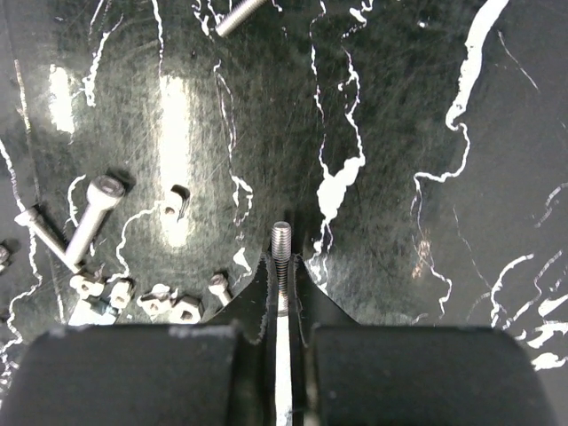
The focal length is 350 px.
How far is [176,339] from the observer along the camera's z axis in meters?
0.033

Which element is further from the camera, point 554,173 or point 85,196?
point 85,196

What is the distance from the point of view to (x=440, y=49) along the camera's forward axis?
0.371ft

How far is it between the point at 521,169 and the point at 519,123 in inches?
0.68

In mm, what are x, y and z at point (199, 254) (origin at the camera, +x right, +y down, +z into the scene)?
(-40, 17, 157)

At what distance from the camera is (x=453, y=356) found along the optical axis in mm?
32

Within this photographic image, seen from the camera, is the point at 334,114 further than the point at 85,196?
No

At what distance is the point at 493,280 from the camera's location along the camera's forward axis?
15.0cm

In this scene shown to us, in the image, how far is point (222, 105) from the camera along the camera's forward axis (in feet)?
0.417

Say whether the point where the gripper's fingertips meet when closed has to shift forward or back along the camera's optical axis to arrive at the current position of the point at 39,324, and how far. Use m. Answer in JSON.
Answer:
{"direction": "forward", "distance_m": 0.037}

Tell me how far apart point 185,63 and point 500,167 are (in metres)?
0.121

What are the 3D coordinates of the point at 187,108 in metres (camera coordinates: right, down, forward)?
(-0.037, -0.040, 0.129)

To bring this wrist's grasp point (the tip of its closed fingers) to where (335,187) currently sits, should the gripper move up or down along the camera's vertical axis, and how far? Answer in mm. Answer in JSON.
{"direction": "up", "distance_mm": 31}

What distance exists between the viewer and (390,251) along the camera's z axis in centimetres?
14.8

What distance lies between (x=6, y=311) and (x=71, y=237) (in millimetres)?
70

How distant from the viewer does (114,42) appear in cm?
12.1

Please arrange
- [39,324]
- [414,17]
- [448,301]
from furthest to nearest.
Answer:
[39,324]
[448,301]
[414,17]

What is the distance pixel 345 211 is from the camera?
141 mm

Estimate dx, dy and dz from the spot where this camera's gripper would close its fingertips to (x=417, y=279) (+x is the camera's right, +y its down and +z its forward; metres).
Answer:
(0.059, 0.008, 0.004)

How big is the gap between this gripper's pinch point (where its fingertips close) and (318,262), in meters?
0.016

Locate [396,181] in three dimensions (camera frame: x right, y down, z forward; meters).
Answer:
(0.042, -0.014, 0.134)

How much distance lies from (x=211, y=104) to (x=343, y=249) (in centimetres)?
7.9

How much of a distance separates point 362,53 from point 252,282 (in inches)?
3.29

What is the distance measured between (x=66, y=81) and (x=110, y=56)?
0.021 meters

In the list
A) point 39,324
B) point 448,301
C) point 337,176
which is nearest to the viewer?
point 337,176

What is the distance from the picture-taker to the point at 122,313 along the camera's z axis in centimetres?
17.7

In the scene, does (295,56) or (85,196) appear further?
(85,196)
